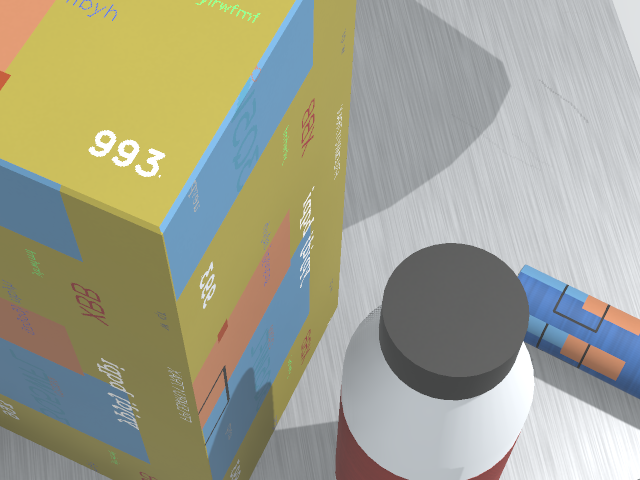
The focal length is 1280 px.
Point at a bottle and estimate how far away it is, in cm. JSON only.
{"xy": [437, 372], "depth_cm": 25.4}
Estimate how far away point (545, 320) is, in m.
0.37
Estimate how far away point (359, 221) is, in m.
0.41
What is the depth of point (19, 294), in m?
0.26
